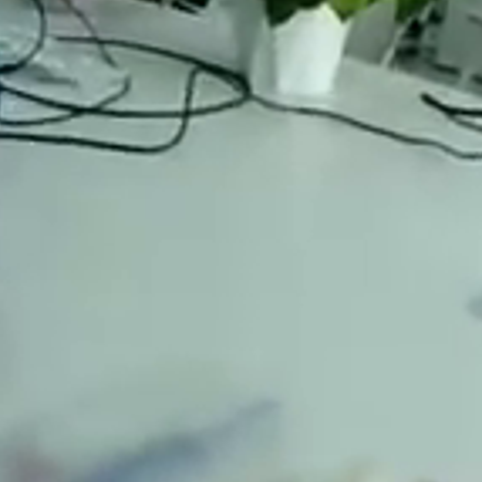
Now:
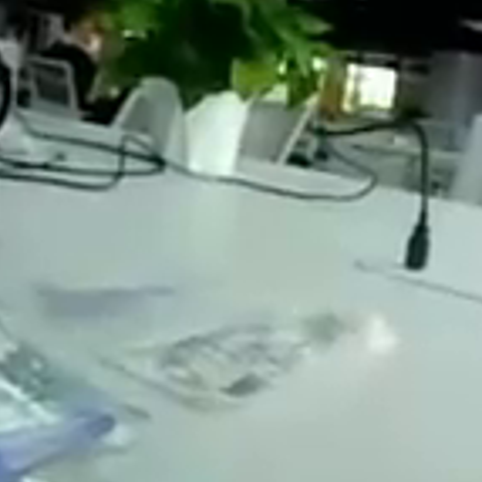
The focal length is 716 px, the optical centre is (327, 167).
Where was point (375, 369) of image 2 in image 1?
out of view
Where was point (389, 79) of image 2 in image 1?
out of view
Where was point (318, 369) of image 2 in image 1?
out of view
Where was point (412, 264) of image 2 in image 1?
out of view
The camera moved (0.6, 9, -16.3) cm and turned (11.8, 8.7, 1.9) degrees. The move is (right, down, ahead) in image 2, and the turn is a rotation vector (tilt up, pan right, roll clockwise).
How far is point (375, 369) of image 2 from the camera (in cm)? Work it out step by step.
In image 1: out of view, so can't triangulate
Depth: about 32.6 cm
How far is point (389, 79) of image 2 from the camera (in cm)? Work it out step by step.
In image 1: out of view, so can't triangulate
Depth: about 507.4 cm
